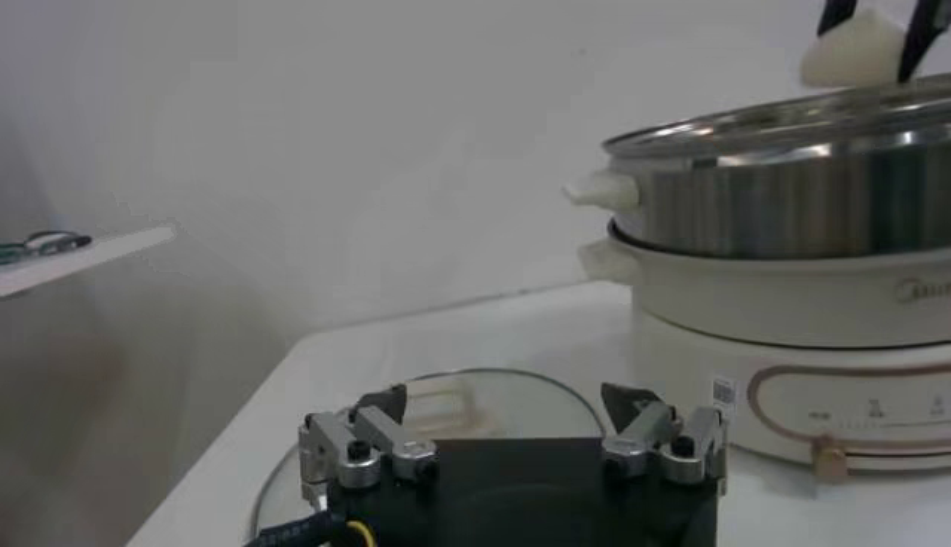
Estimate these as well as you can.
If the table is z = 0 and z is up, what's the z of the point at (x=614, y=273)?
4.9 inches

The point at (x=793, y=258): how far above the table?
5.9 inches

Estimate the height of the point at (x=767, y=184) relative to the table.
7.5 inches

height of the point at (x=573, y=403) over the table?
0.0 inches

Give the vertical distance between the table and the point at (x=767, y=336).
3.8 inches

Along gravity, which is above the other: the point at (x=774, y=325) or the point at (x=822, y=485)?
the point at (x=774, y=325)

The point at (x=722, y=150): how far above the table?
8.3 inches

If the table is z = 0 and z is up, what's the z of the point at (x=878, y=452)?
1.1 inches

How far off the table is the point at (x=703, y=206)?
7.1 inches

